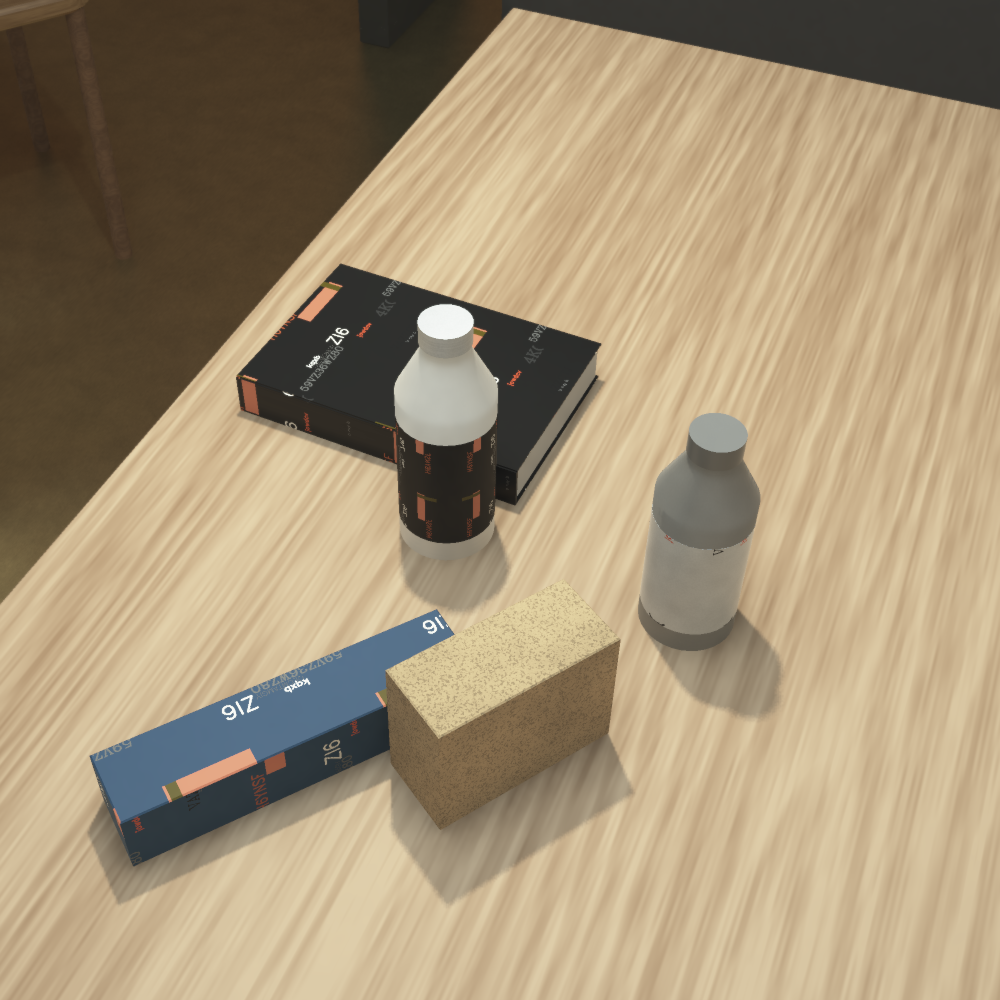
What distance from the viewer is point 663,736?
764mm

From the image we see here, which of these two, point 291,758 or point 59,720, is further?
point 59,720

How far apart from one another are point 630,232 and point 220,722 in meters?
0.549

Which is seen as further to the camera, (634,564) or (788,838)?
(634,564)

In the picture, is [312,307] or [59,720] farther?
[312,307]

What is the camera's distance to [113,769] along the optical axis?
0.695m

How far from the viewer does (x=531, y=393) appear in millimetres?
914

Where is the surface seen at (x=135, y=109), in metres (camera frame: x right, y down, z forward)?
(-0.685, -0.734, 2.662)

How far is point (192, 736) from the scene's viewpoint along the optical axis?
70.9 cm

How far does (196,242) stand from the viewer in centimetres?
237.0

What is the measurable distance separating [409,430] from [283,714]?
0.172m

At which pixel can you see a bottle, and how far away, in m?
(446, 439), 0.780 m

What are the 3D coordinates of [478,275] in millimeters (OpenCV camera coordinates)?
(-16, -166, 1050)

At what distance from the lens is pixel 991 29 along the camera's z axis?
3.905 feet

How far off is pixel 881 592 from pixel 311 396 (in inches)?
14.70

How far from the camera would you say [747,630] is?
817 mm

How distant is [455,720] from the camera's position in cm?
67.0

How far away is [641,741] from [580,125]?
2.055ft

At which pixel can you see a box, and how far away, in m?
(501, 701), 0.678 m
